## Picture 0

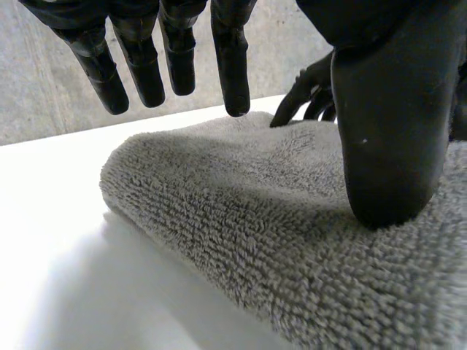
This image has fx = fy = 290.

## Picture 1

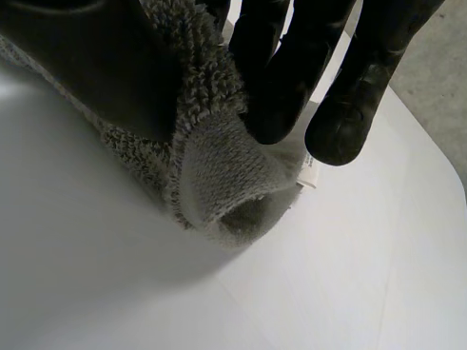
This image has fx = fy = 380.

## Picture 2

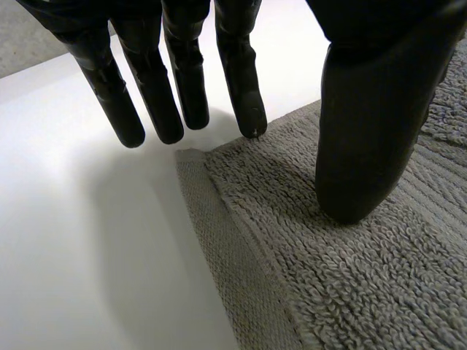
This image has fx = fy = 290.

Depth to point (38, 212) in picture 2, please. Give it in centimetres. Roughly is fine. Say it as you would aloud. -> twenty-one centimetres
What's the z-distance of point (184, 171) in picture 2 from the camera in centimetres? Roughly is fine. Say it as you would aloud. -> twenty-one centimetres
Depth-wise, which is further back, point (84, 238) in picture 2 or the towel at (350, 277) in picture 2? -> point (84, 238) in picture 2
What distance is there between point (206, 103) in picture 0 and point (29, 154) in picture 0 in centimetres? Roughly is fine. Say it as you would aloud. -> forty-two centimetres
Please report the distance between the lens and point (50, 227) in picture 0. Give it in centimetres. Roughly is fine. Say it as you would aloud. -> twenty-eight centimetres
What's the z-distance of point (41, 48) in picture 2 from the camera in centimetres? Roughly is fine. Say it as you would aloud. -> forty-four centimetres
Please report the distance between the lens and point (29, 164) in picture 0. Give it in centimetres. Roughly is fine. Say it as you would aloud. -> forty-two centimetres
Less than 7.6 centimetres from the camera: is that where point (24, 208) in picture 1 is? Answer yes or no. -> no
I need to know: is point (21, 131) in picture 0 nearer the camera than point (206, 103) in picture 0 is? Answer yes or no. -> yes
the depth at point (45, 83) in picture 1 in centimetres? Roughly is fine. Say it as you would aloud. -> fourteen centimetres
